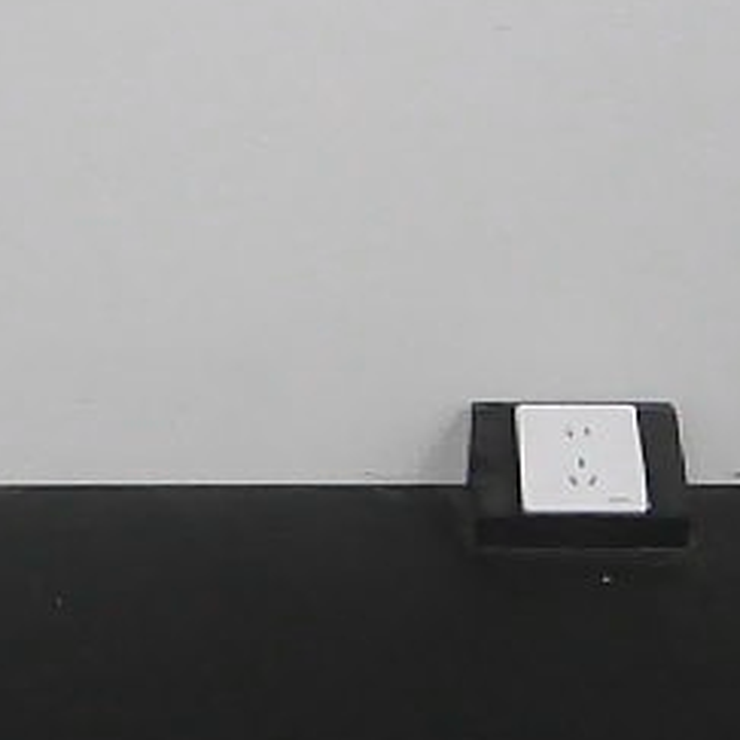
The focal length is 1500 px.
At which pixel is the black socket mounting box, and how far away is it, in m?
(540, 473), 1.025 m
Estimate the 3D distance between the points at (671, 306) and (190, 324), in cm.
33.7
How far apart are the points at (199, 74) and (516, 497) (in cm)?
35.1
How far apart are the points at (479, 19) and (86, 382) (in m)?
0.37
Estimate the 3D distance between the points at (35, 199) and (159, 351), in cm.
13.6
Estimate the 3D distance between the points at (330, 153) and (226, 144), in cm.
6.9
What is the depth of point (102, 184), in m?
1.01
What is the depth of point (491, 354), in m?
1.07
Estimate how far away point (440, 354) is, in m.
1.06
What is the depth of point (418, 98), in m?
0.99
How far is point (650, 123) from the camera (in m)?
0.99
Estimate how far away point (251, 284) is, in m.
1.04
